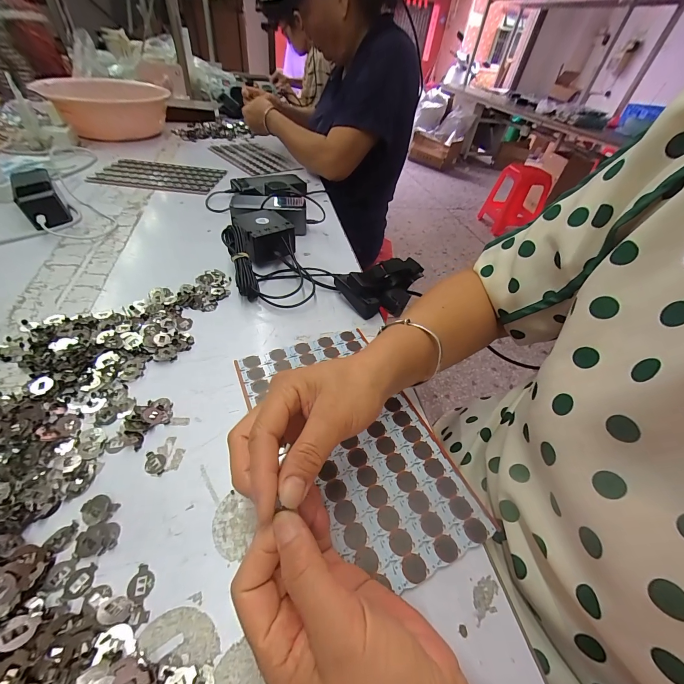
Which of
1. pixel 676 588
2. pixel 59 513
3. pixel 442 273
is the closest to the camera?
pixel 676 588

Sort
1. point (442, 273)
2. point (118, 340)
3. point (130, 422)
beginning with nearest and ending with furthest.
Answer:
1. point (130, 422)
2. point (118, 340)
3. point (442, 273)

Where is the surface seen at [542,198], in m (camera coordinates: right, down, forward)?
(1.491, -1.070, 2.297)

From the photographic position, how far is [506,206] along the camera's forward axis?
2341 mm

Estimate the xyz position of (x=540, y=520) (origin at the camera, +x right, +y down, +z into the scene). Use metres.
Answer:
(0.142, 0.128, 0.221)

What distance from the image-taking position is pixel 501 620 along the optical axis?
212mm

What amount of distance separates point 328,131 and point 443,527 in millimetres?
776

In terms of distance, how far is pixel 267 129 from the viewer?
82.9 centimetres

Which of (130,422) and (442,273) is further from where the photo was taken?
(442,273)

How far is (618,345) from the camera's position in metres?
0.192

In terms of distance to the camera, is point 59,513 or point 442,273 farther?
point 442,273

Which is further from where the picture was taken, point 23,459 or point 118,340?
point 118,340

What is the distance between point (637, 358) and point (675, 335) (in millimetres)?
20

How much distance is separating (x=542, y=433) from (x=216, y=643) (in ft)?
0.834

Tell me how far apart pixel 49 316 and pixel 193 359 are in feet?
0.624

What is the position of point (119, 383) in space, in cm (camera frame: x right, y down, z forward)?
(-22.6, 4.2, 31.3)

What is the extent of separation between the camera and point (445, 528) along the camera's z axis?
247 mm

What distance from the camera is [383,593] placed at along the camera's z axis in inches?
7.42

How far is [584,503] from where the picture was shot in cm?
18.6

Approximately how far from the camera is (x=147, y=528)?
231 mm

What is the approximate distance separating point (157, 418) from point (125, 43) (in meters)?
1.937

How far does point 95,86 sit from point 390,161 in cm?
94.5

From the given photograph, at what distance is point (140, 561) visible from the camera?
21.6 cm
